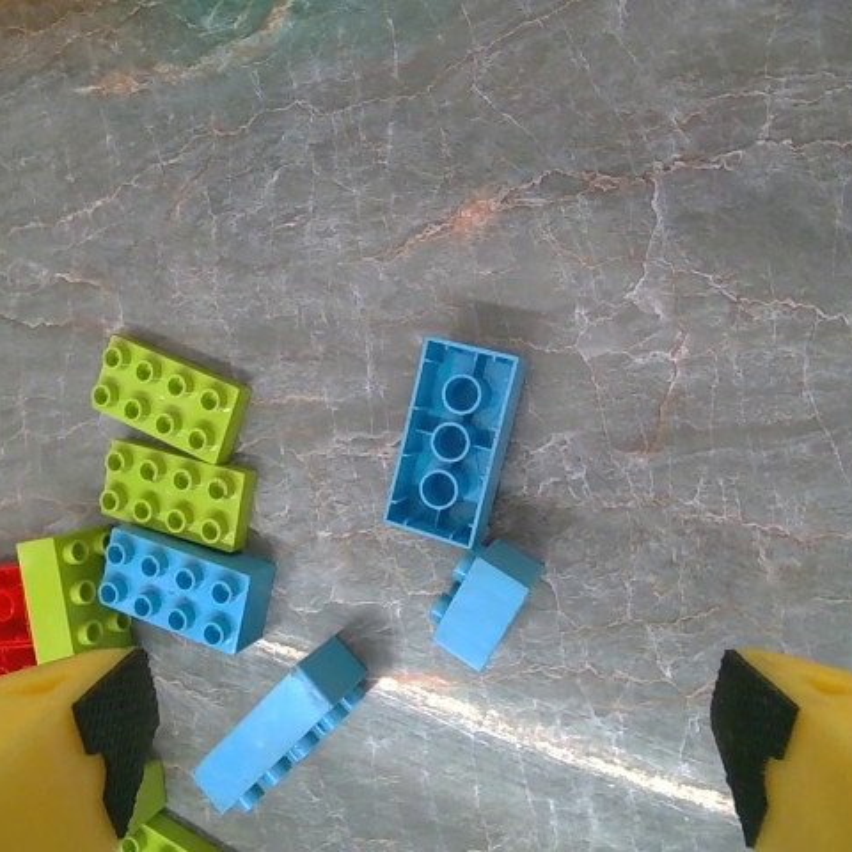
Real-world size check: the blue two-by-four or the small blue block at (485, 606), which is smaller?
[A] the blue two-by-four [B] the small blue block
B
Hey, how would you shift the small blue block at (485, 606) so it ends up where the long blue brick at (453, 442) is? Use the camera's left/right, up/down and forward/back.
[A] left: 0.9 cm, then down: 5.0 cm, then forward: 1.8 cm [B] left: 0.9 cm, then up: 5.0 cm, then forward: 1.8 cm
B
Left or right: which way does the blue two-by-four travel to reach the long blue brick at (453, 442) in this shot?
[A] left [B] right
B
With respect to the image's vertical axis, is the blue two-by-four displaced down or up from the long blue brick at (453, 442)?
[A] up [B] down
B
